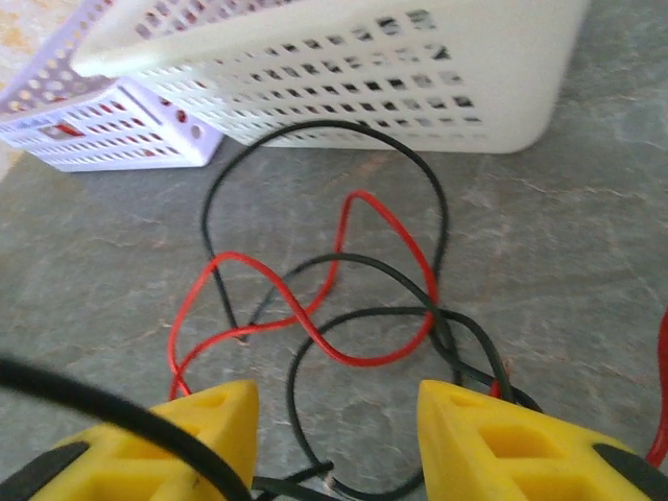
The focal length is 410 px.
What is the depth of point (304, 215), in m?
0.229
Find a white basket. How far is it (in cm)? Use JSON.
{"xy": [449, 75], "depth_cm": 13.5}
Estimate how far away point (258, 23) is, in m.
0.126
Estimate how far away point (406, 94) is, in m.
0.153
